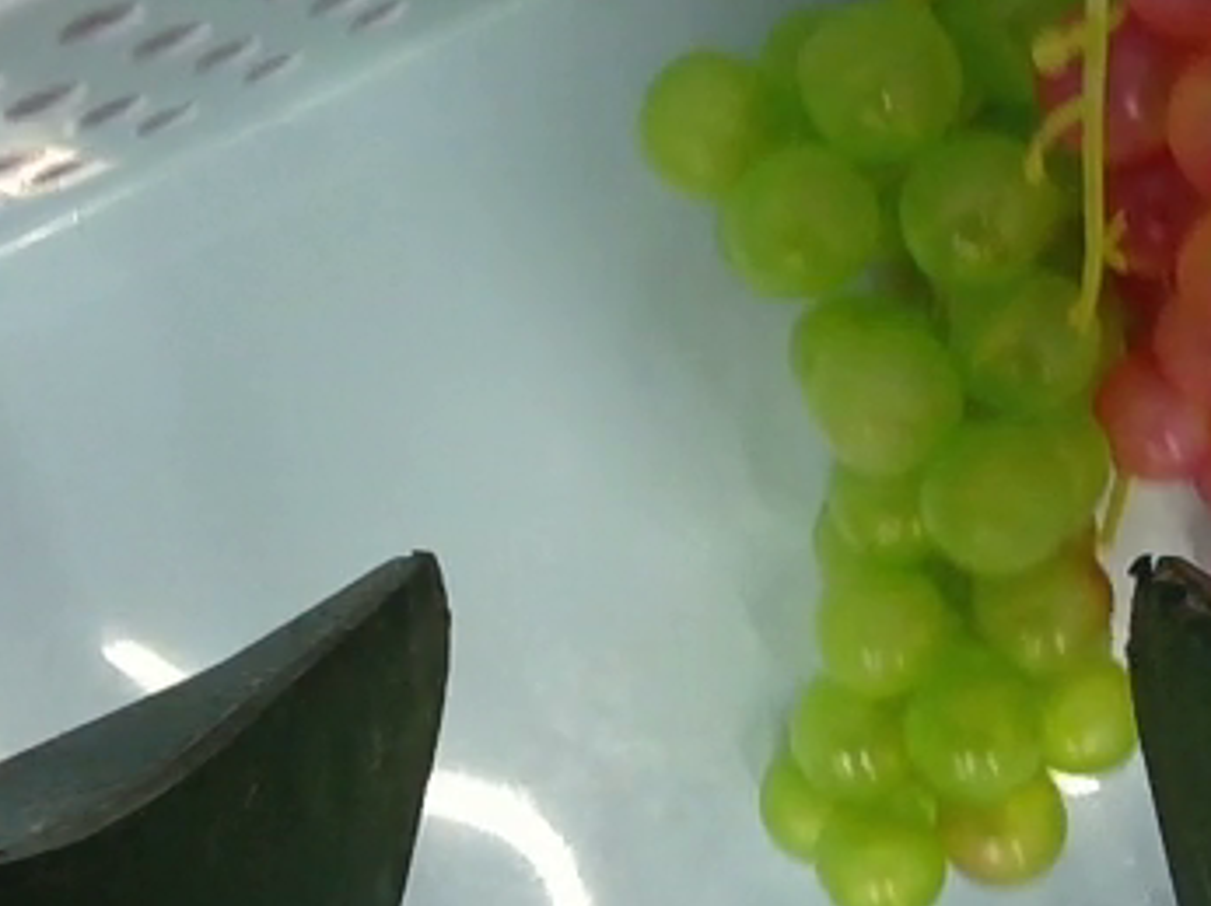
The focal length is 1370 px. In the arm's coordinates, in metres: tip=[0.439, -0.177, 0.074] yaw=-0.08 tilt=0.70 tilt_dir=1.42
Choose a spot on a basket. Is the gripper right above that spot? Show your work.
Basket: at (208, 250)
Spot straight below the gripper: (763, 458)
Error right in the image: about -0.080 m
Error up in the image: about 0.032 m
Image right, in the arm's axes = (cos(yaw), sin(yaw)) = (cos(-0.08), sin(-0.08)) = (0.997, -0.080)
Image up, in the arm's axes = (-sin(yaw), cos(yaw)) = (0.080, 0.997)
Move = error right * image right + error up * image up = -0.080 * (0.997, -0.080) + 0.032 * (0.080, 0.997) = (-0.077, 0.038) m
Target = tip + move = (0.439, -0.177) + (-0.077, 0.038) = (0.362, -0.139) m
Distance to move = sqrt((-0.077)^2 + 0.038^2) = 0.086 m
Lined up (within 0.02 m)? 0.086 >= 0.02, so no
